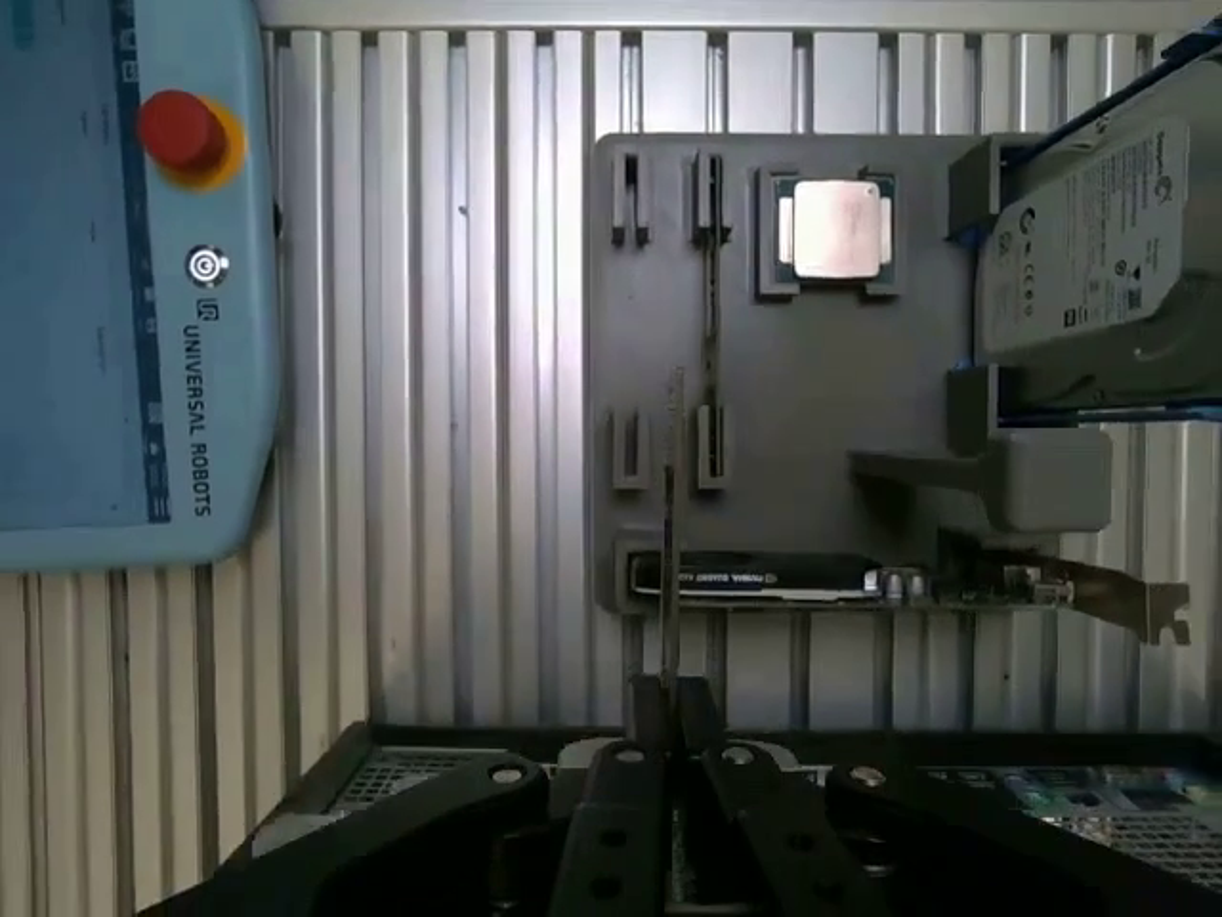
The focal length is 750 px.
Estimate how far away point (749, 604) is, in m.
0.272
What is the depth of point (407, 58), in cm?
34.3
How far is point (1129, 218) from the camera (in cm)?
24.1
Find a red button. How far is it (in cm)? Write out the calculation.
Location: (180, 132)
Edge pixels: (182, 92), (182, 170)
Size in the image = 170 − 92 = 78 px
Actual size ≈ 2.9 cm
Depth = focal length × actual size / size in the image = 750 × 2.9 / 78 = 27.9 cm
